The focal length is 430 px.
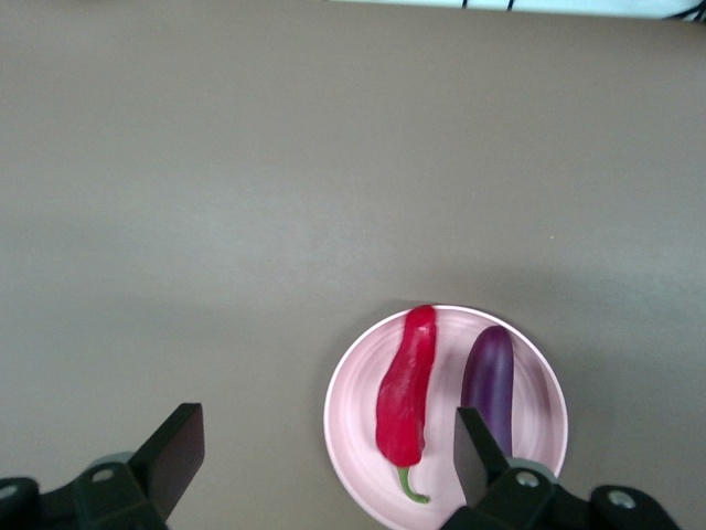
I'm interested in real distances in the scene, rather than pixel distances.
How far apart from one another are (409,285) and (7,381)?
1.366 ft

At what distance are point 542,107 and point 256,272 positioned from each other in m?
0.290

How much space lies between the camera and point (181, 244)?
1.327 ft

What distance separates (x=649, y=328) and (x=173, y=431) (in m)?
0.376

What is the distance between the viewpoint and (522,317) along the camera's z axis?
0.367 meters

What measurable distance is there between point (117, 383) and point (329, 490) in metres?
0.229

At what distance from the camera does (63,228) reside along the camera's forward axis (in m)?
0.419

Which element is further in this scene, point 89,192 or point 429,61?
point 89,192

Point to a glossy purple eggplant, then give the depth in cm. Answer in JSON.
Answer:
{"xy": [488, 382], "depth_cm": 32.7}

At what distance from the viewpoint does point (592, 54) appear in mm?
357

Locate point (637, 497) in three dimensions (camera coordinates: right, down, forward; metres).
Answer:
(0.063, 0.051, 0.095)

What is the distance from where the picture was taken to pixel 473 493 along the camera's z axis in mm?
122

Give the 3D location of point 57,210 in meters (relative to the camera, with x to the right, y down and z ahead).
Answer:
(-0.296, -0.059, 0.420)

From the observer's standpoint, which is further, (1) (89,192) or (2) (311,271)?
(1) (89,192)

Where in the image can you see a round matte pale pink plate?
[447, 417]

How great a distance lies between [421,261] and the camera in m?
0.377

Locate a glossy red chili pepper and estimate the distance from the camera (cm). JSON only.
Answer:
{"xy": [405, 389], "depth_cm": 34.8}

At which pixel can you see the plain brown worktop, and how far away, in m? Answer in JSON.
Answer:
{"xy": [276, 188], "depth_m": 0.392}

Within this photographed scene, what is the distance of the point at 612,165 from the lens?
0.356 meters

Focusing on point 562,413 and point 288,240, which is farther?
point 288,240

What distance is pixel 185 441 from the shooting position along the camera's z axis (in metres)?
0.136
